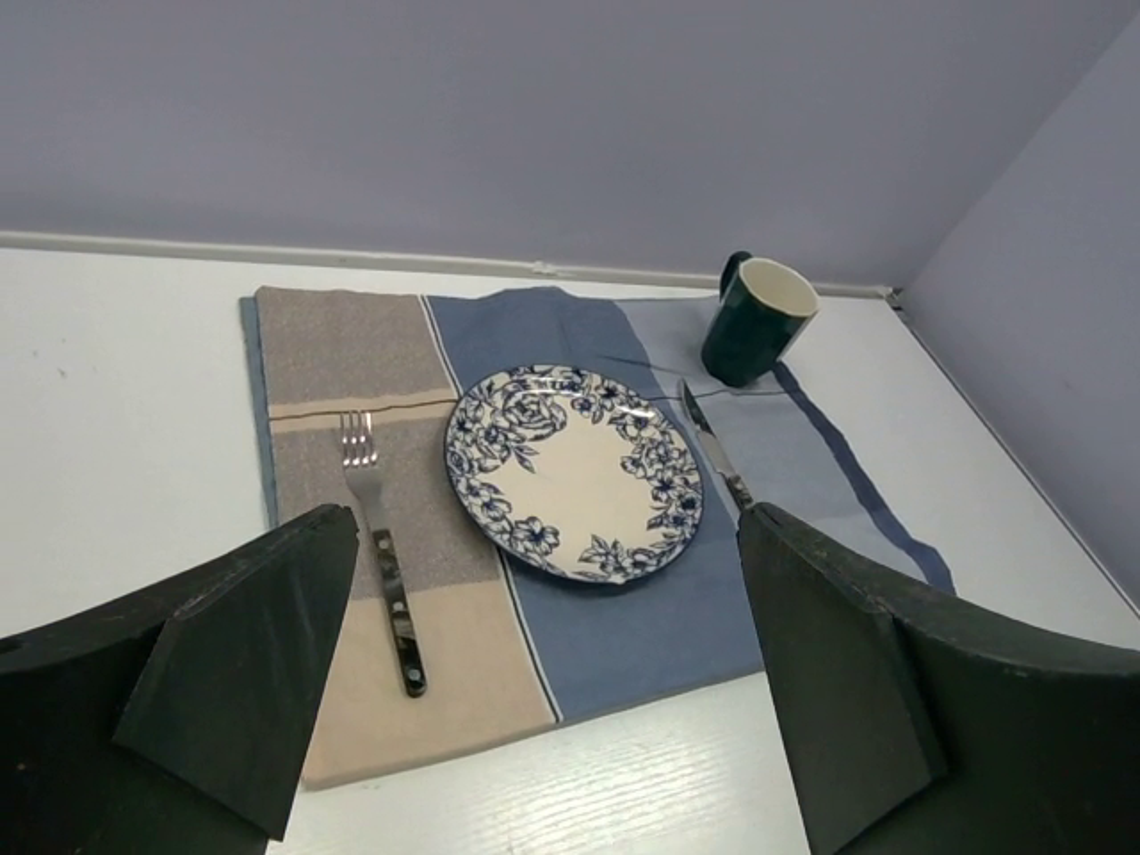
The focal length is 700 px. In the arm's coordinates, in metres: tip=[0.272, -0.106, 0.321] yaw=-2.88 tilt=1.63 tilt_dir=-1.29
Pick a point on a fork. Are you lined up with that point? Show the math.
Fork: at (358, 446)
Where the gripper would land, going straight down: (394, 849)
Error right in the image ≈ -0.069 m
Error up in the image ≈ 0.259 m
Image right, in the arm's axes = (cos(yaw), sin(yaw)) = (cos(-2.88), sin(-2.88)) = (-0.966, -0.259)
Image up, in the arm's axes = (-sin(yaw), cos(yaw)) = (0.259, -0.966)
Move = error right · image right + error up · image up = -0.069 · (-0.966, -0.259) + 0.259 · (0.259, -0.966) = (0.134, -0.232) m
New position = tip + move = (0.272, -0.106) + (0.134, -0.232) = (0.406, -0.338) m
Distance to move = √(0.134² + (-0.232)²) = 0.268 m
Lined up (within 0.02 m)? 0.268 ≥ 0.02, so no
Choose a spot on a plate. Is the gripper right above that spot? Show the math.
Plate: at (572, 471)
Where the gripper would land, going straight down: (394, 849)
Error right in the image ≈ 0.097 m
Error up in the image ≈ 0.275 m
Image right, in the arm's axes = (cos(yaw), sin(yaw)) = (cos(-2.88), sin(-2.88)) = (-0.966, -0.259)
Image up, in the arm's axes = (-sin(yaw), cos(yaw)) = (0.259, -0.966)
Move = error right · image right + error up · image up = 0.097 · (-0.966, -0.259) + 0.275 · (0.259, -0.966) = (-0.022, -0.291) m
New position = tip + move = (0.272, -0.106) + (-0.022, -0.291) = (0.250, -0.397) m
Distance to move = √((-0.022)² + (-0.291)²) = 0.292 m
Lined up (within 0.02 m)? 0.292 ≥ 0.02, so no
